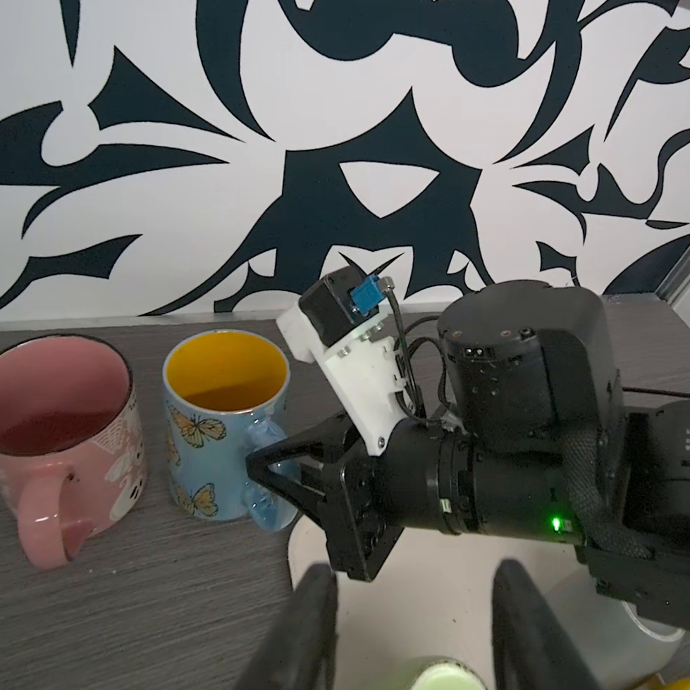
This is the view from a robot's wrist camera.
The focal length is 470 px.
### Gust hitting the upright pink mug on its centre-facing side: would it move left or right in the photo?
left

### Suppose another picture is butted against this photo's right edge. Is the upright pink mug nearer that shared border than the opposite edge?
no

